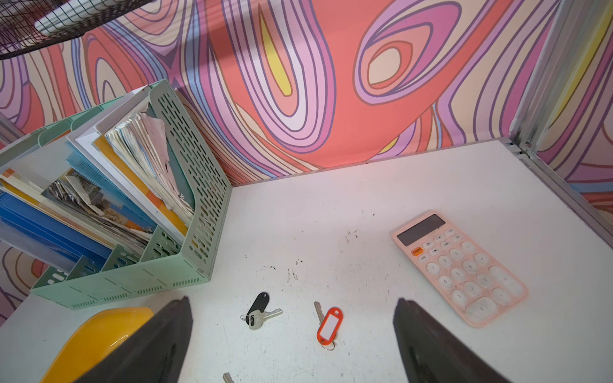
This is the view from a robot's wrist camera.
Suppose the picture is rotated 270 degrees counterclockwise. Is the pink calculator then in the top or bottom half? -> bottom
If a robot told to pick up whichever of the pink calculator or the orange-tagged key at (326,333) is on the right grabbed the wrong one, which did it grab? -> the orange-tagged key
